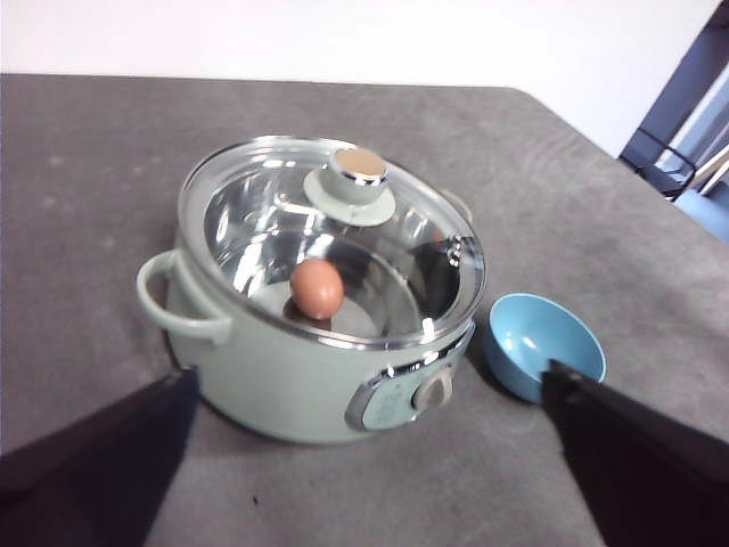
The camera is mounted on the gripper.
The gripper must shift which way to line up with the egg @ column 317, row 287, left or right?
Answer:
That's left.
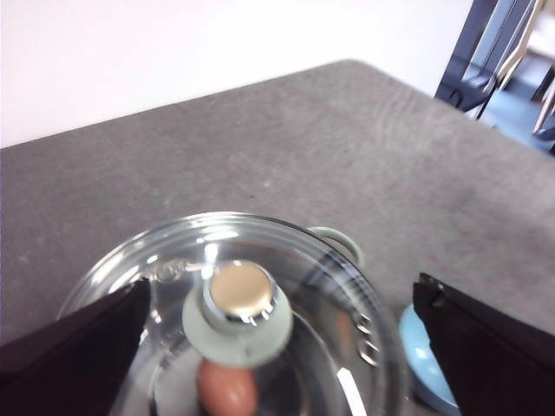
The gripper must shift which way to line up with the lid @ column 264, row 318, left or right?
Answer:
That's left.
